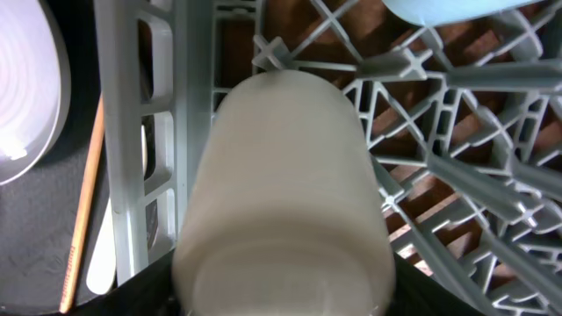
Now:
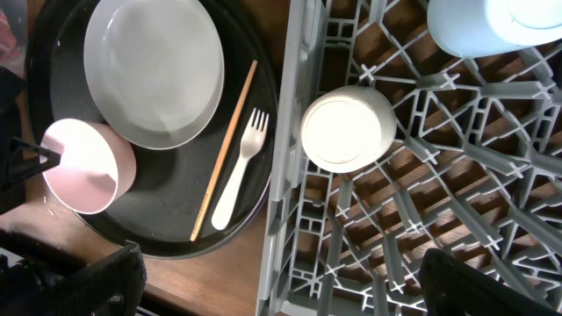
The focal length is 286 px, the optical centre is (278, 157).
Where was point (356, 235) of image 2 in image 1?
hidden
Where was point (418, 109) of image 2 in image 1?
[362, 108]
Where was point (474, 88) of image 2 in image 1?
[437, 75]
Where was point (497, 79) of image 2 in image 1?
[465, 61]
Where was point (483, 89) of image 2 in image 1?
[449, 76]
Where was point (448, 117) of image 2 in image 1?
[404, 119]
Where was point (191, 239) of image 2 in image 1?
[61, 309]
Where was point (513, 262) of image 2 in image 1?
[493, 304]
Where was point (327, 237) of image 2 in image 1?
hidden
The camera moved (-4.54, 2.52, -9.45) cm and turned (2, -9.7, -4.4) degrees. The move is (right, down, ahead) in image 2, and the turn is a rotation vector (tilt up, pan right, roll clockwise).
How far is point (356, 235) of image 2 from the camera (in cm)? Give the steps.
In image 1: hidden, so can't triangulate
Estimated depth ≈ 31.2 cm
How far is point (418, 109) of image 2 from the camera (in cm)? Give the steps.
In image 1: (362, 108)
Lens distortion: small
Corrected for the turn = (362, 108) rotated by (-2, 9.7, 4.4) degrees = (421, 124)
Shift in y = 124 - 109 = 15 px
Pixels from centre = 124 - 157 = -33 px
Depth = (focal length · move down - pixels from centre · move ahead) / shift = (286 · 2.52 - (-33) · (-9.45)) / 15 = (720.72 - 311.85) / 15 = 408.87 / 15 = 27.3 cm
